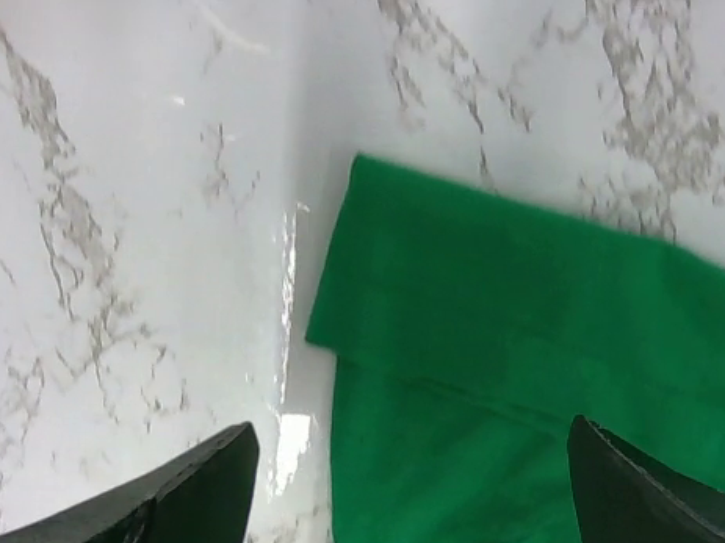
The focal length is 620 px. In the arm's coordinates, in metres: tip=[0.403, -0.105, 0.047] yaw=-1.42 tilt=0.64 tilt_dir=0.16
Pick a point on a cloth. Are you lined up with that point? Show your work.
Cloth: at (486, 320)
Where the gripper would land if lowered straight down: (411, 405)
Error right in the picture ≈ 0.021 m
Error up in the picture ≈ 0.025 m
Picture right, in the arm's axes = (cos(yaw), sin(yaw)) = (cos(-1.42), sin(-1.42)) = (0.150, -0.989)
Picture up, in the arm's axes = (-sin(yaw), cos(yaw)) = (0.989, 0.150)
Move = error right · picture right + error up · picture up = 0.021 · (0.150, -0.989) + 0.025 · (0.989, 0.150) = (0.028, -0.017) m
New position = tip + move = (0.403, -0.105) + (0.028, -0.017) = (0.431, -0.122) m
Distance to move = √(0.028² + (-0.017)²) = 0.033 m
Lined up (within 0.02 m)? 0.033 ≥ 0.02, so no
